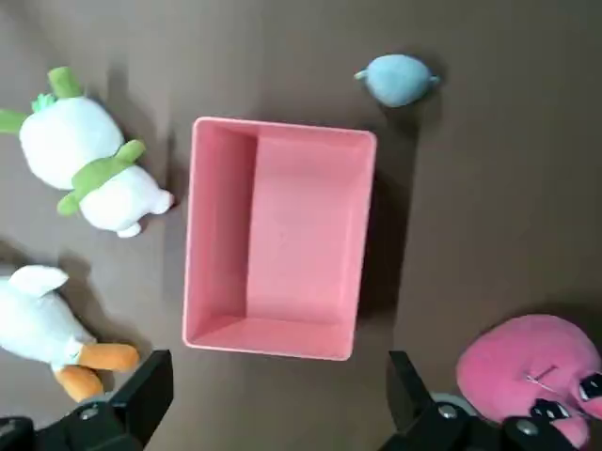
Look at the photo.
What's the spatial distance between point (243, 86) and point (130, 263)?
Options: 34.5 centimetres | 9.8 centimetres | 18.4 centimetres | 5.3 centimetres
34.5 centimetres
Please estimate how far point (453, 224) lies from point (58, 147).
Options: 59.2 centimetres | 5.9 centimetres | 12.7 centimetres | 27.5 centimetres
59.2 centimetres
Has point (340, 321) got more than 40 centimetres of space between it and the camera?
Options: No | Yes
Yes
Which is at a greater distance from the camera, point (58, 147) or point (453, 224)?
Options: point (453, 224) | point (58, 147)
point (453, 224)
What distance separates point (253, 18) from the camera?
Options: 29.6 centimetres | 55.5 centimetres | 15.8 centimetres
55.5 centimetres
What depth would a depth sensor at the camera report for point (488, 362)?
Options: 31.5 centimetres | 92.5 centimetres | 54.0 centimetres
54.0 centimetres
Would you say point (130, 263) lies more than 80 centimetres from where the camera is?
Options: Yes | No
No
